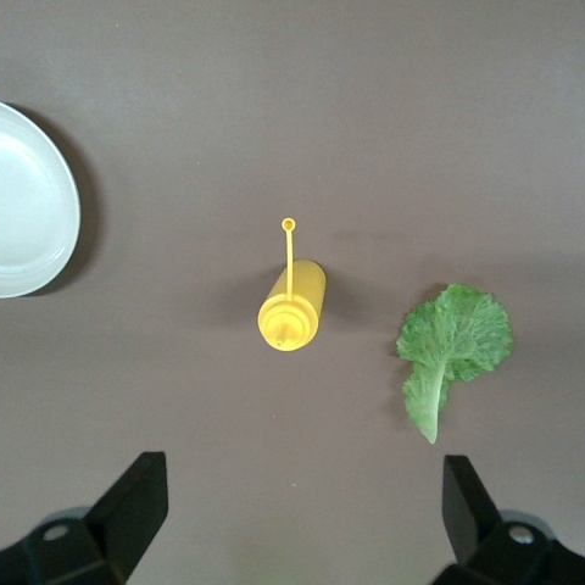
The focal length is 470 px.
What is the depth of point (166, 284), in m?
0.509
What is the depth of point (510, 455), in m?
0.563
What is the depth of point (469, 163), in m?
0.472
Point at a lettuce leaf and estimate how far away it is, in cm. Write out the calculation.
Location: (455, 335)
Endpoints: (405, 396), (490, 296)
Size in the image = √((490 − 405)² + (396 − 296)²) = 131 px
Actual size ≈ 14.1 cm
Depth = focal length × actual size ÷ size in the image = 470 × 14.1 ÷ 131 = 50.6 cm
